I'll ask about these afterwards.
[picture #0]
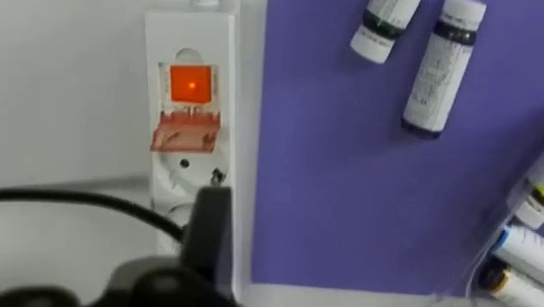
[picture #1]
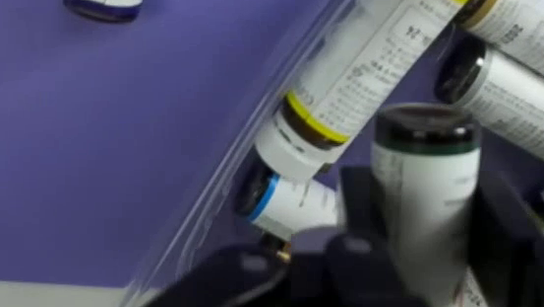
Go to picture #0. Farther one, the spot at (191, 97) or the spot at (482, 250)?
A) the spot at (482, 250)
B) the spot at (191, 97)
A
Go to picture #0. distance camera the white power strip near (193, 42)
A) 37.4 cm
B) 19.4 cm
A
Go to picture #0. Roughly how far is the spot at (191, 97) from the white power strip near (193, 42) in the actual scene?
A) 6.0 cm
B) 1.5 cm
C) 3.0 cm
C
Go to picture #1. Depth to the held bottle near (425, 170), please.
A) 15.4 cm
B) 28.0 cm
A
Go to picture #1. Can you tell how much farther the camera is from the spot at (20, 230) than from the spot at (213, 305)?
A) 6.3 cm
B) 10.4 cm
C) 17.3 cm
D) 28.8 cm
C
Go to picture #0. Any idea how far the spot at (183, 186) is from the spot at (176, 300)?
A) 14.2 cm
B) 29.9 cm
B
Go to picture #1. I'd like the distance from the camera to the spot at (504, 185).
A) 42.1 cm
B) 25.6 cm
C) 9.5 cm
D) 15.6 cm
D
